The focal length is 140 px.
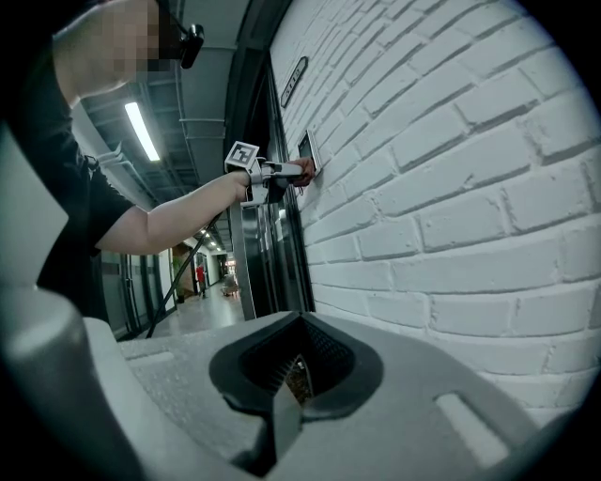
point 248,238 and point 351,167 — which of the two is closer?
point 351,167

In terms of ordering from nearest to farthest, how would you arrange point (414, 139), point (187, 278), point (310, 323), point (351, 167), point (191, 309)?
point (310, 323)
point (414, 139)
point (351, 167)
point (191, 309)
point (187, 278)

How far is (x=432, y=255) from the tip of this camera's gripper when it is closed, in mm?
203

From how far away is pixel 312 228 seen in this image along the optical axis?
17.43 inches

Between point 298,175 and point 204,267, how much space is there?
436.8cm

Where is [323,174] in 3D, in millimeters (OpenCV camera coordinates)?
(60, -177, 363)

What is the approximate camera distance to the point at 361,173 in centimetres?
25.8

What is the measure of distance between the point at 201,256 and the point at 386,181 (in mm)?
4584

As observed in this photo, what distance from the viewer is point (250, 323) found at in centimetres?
8.9

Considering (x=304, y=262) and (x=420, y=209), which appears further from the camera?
(x=304, y=262)

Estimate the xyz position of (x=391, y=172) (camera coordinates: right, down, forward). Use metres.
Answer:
(0.150, -0.112, 0.202)

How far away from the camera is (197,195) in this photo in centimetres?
25.9

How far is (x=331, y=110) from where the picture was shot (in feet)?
0.969

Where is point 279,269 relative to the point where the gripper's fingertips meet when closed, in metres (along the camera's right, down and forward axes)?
(-0.209, 0.240, 1.250)

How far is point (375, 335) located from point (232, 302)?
4253 millimetres

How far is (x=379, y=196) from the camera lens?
229 millimetres

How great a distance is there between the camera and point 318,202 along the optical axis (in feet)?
1.300

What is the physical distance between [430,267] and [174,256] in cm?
521.5

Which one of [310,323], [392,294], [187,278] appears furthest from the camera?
[187,278]

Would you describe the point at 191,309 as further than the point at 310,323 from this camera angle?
Yes

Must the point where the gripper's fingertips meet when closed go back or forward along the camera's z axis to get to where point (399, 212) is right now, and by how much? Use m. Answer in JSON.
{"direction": "forward", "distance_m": 0.094}

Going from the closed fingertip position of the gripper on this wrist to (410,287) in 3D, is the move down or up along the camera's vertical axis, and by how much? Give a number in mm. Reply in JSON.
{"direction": "down", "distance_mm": 26}

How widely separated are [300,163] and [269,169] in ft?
0.283

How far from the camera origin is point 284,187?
396 millimetres

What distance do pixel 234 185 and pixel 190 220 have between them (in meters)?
0.127

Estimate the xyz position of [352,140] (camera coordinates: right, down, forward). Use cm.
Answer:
(11.0, -21.3, 26.0)

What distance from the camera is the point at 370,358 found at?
5.3cm
